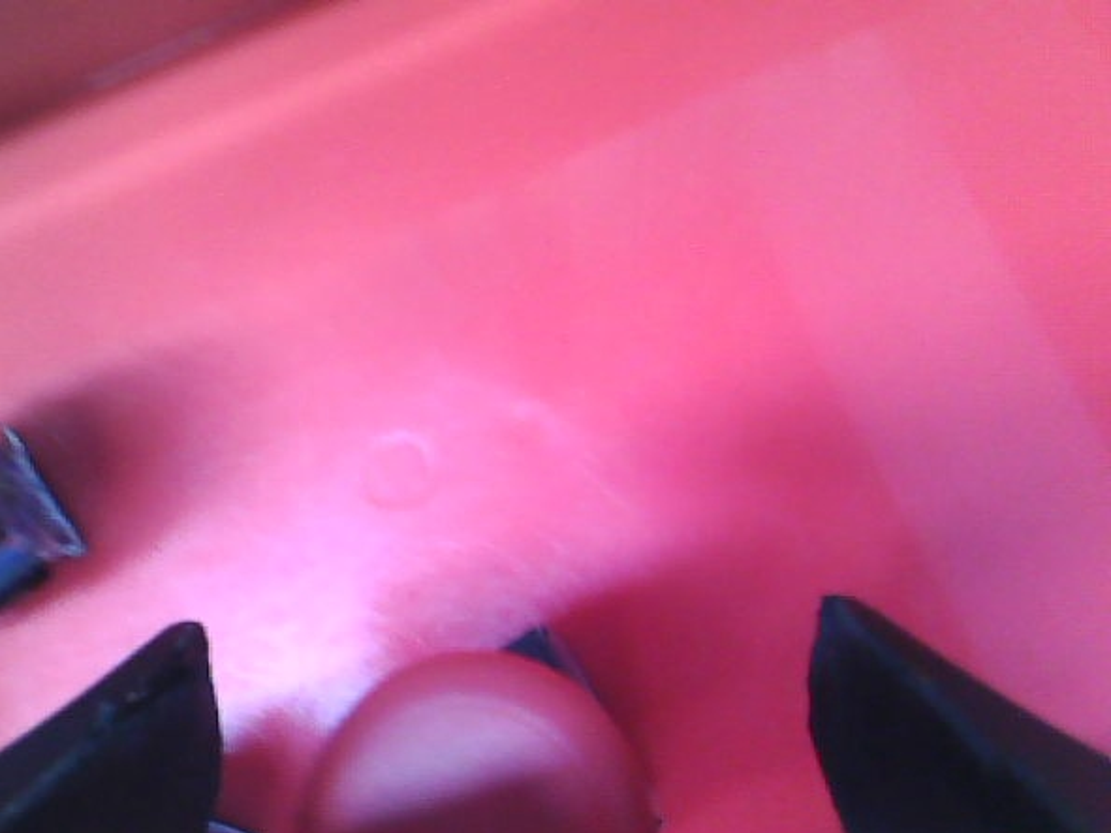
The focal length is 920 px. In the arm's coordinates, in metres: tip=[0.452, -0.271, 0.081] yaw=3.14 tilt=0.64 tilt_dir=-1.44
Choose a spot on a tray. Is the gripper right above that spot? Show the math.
Tray: pixel (660, 284)
Where the gripper would land: (527, 683)
Gap right in the image ≈ 0.023 m
Gap up in the image ≈ 0.074 m
Image right, in the arm's axes = (cos(yaw), sin(yaw)) = (cos(3.14), sin(3.14)) = (-1.000, 0.002)
Image up, in the arm's axes = (-sin(yaw), cos(yaw)) = (-0.002, -1.000)
Move = gap right * image right + gap up * image up = 0.023 * (-1.000, 0.002) + 0.074 * (-0.002, -1.000) = (-0.023, -0.074) m
Target = tip + move = (0.452, -0.271) + (-0.023, -0.074) = (0.429, -0.345) m
Length of the move = sqrt((-0.023)^2 + (-0.074)^2) = 0.077 m
Lined up (within 0.02 m)? 0.077 >= 0.02, so no
